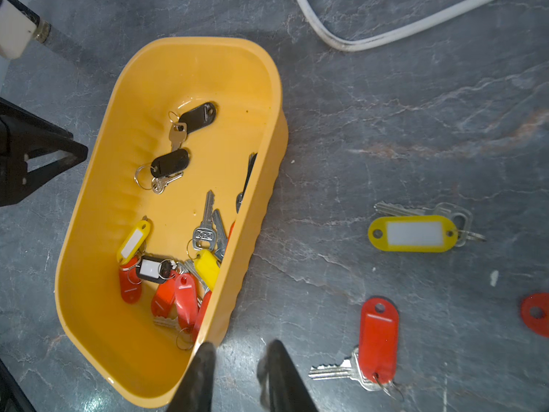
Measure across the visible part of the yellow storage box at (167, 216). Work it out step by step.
Physical size ~ 24.1 cm
Edge pixels: (113, 386), (225, 38)
Size in pixels = sqrt((225 - 113)**2 + (386 - 38)**2) = 366 px
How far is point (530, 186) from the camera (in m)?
0.143
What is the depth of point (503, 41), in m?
0.158
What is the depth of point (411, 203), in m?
0.167
